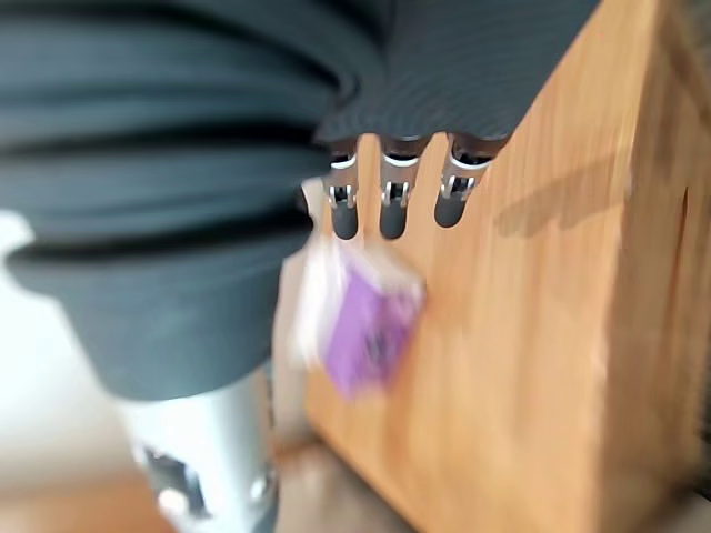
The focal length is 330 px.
* **point-to-point distance the spot at pixel (144, 212)–the spot at pixel (292, 229) (millimeters):** 26
* **more remote of the spot at pixel (391, 104) and the spot at pixel (452, 220):** spot at pixel (452, 220)
* **spatial distance the spot at pixel (679, 160) to the spot at pixel (460, 131) (millimeters):** 196
* **farther from camera (the spot at pixel (292, 229) vs the spot at pixel (216, 448)):** spot at pixel (216, 448)
* **the spot at pixel (679, 160) range from camera (millimeters):** 185
* **depth to the spot at pixel (144, 212) (millimeters):** 52
* **the spot at pixel (460, 131) camera distance (millimeters):** 77
